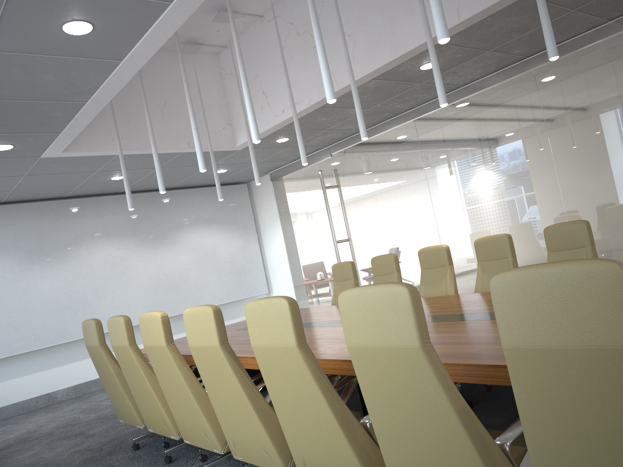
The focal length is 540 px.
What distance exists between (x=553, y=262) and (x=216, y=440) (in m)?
3.09

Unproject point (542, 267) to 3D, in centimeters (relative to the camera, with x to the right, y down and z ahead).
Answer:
(72, 10, 168)

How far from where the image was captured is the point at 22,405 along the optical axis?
8.89 m

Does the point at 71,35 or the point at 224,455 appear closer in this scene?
the point at 71,35

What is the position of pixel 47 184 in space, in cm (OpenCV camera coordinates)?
(-413, -76, 843)

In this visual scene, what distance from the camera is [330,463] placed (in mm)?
2913

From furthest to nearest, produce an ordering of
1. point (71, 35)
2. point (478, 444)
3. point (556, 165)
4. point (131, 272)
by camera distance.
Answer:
point (131, 272) > point (556, 165) > point (71, 35) > point (478, 444)

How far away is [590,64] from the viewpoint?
251 inches

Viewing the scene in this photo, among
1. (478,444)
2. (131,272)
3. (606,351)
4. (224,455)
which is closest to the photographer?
(606,351)

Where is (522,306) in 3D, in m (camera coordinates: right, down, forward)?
(0.68, 0.23, 1.74)

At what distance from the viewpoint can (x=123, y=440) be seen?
596cm

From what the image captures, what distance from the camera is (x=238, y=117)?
831cm

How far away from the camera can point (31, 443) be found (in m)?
6.69

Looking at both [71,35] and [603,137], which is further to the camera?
[603,137]

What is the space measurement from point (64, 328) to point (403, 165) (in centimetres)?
638

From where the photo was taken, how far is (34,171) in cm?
748

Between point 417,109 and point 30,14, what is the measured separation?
5956mm

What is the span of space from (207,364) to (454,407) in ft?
6.30

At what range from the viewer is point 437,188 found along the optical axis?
8297 millimetres

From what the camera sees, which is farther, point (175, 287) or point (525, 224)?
point (175, 287)

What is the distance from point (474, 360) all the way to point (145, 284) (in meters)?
8.56

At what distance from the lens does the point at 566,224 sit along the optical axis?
508 cm

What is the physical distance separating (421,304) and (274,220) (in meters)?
9.65
